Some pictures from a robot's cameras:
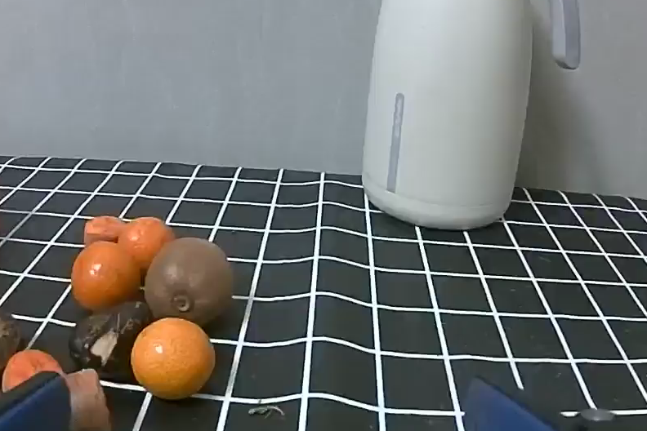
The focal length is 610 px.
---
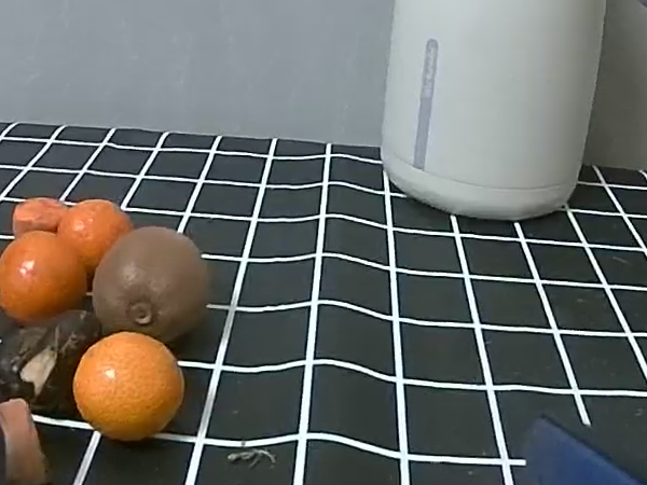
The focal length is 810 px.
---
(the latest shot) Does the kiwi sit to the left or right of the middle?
left

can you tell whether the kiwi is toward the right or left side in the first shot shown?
left

